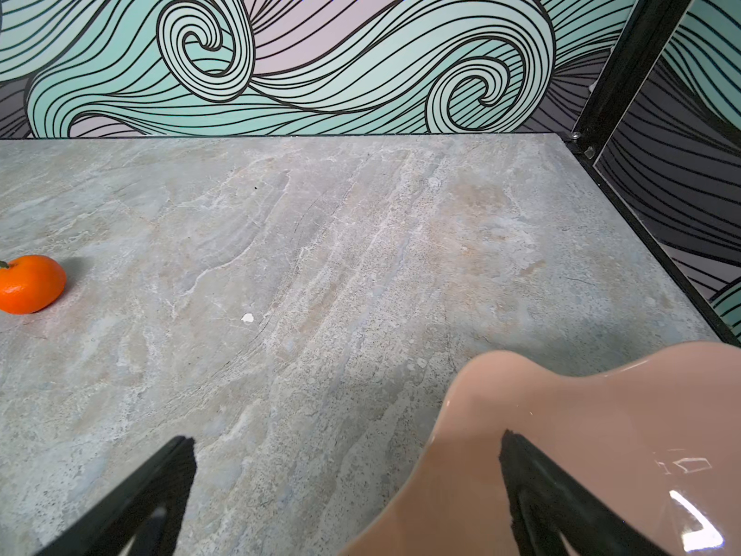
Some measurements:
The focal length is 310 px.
left or right of the gripper, the tangerine @ (26, 284)? Tell me briefly. -> Easy: left.
